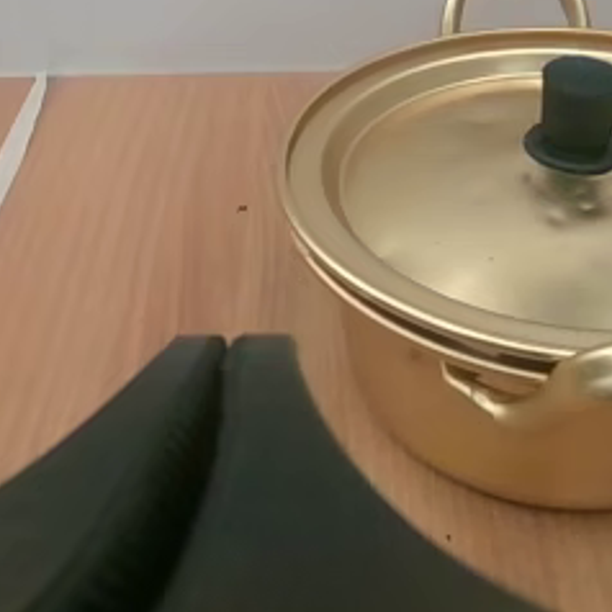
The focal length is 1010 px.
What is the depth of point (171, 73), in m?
0.51
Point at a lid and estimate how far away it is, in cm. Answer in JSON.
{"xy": [538, 191], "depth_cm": 27.2}
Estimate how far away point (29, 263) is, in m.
0.37
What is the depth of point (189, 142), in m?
0.45
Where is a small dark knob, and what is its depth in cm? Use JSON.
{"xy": [582, 88], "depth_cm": 27.2}
